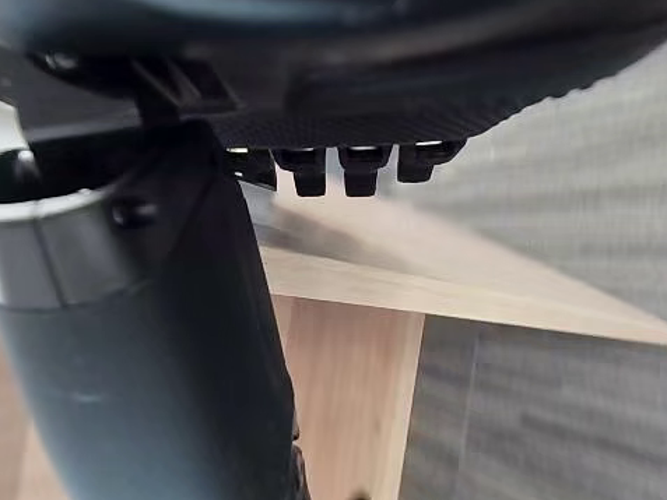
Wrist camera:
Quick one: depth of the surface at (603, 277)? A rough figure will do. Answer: Close to 24 in.
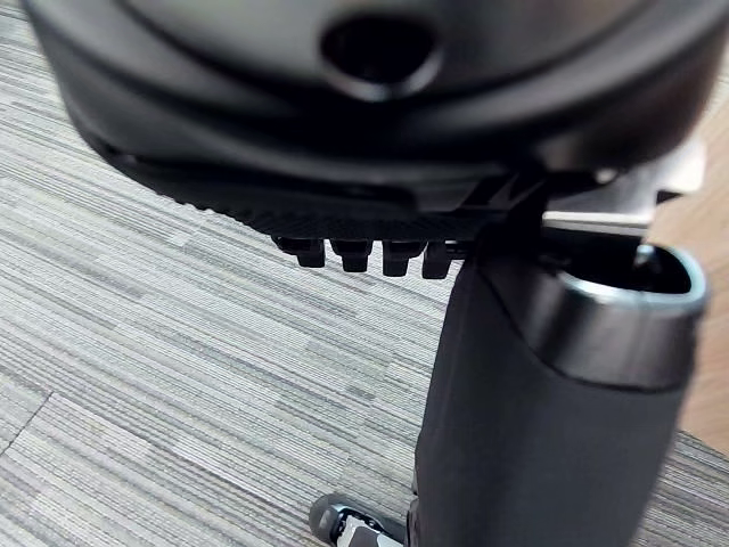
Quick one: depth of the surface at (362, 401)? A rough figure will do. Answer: Close to 22 in.
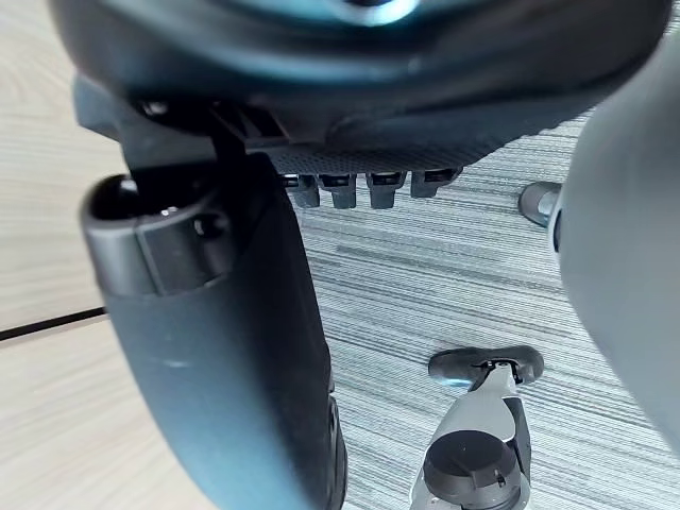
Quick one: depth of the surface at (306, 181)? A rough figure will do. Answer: Close to 5 in.
